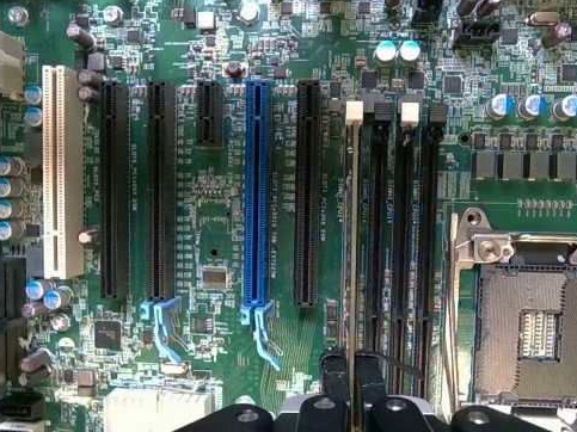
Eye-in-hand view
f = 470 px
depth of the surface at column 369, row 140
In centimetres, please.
The camera is 18.8 cm from the surface at column 369, row 140.
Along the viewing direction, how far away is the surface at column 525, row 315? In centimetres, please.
Roughly 18.5 cm from the viewpoint.
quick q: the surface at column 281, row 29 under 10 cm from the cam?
no
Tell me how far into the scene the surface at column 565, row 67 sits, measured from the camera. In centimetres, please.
I'd say 18.2 cm.
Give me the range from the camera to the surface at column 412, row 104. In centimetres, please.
Maybe 17.2 cm.
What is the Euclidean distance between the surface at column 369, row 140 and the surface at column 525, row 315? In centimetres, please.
Straight line: 9.5 cm.
